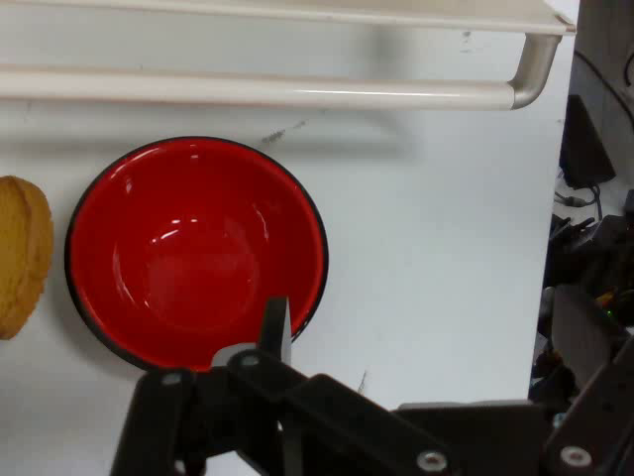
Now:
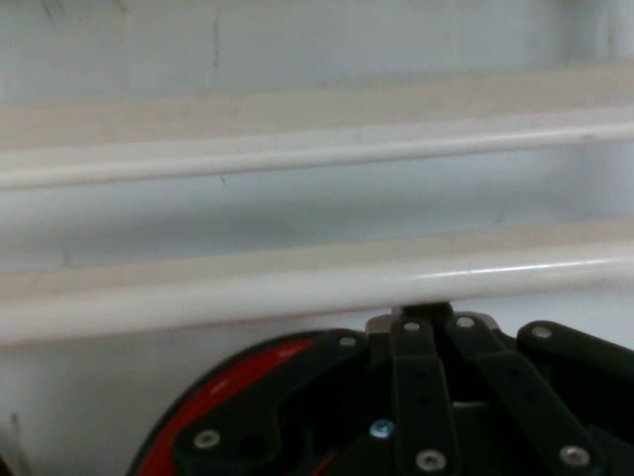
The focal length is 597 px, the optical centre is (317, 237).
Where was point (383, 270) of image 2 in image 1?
[247, 82]
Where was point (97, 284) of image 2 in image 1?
[99, 71]
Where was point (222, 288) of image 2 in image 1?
[165, 80]
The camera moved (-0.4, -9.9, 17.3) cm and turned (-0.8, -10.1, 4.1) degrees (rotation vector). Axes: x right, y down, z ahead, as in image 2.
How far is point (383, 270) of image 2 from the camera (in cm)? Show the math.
Same point in image 1: (247, 82)
Lens distortion: small
Without the rotation = (247, 82) rotated by (0.8, 10.1, -4.1) degrees = (341, 76)
Shift in y = 76 - 270 = -194 px
Pixels from centre = 76 - 237 = -161 px
Depth = (focal length * move down - pixels from centre * move ahead) / shift = (597 * (-9.9) - (-161) * 17.3) / (-194) = (-5910.3 - (-2785.3)) / (-194) = -3125 / (-194) = 16.1 cm
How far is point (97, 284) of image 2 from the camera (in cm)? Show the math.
Same point in image 1: (99, 71)
Lens distortion: small
Without the rotation = (99, 71) rotated by (0.8, 10.1, -4.1) degrees = (201, 82)
Shift in y = 82 - 284 = -202 px
Pixels from centre = 82 - 237 = -155 px
Depth = (focal length * move down - pixels from centre * move ahead) / shift = (597 * (-9.9) - (-155) * 17.3) / (-202) = (-5910.3 - (-2681.5)) / (-202) = -3228.8 / (-202) = 16.0 cm
